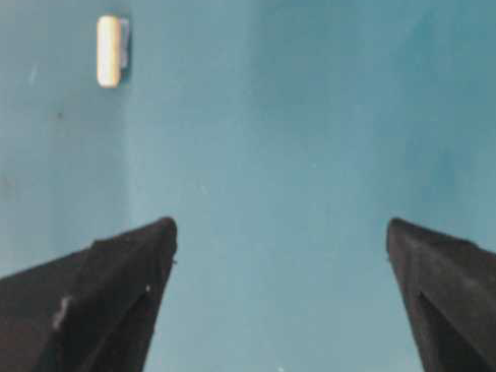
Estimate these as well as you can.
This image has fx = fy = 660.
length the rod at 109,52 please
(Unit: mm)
25
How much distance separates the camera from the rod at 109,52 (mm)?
231
